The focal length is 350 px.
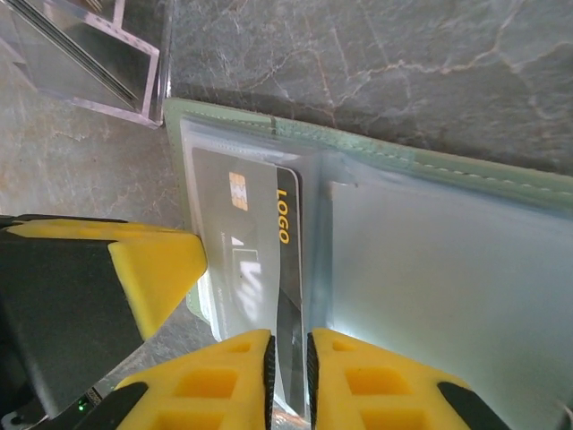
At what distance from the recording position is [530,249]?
6.6cm

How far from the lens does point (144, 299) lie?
115 mm

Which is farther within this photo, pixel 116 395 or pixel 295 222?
pixel 295 222

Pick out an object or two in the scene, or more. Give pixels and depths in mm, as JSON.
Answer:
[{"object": "holder", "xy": [99, 63], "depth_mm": 125}]

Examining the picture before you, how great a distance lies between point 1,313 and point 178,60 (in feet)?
0.33

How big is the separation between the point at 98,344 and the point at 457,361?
10.4cm

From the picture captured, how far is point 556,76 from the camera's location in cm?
6.3

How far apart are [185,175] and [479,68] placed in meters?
0.10

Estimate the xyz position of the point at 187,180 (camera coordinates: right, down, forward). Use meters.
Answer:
(-0.040, -0.012, 0.137)

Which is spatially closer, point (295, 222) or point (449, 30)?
point (449, 30)

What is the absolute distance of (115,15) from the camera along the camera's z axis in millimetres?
120

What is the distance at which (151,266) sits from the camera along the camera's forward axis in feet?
0.39

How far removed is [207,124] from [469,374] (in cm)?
10.8

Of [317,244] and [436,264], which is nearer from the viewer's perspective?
[436,264]

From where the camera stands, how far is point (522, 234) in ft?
0.22

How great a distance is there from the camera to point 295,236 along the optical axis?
101mm

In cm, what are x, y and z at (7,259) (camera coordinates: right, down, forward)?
(-7.8, 1.3, 9.5)

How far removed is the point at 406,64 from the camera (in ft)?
0.26
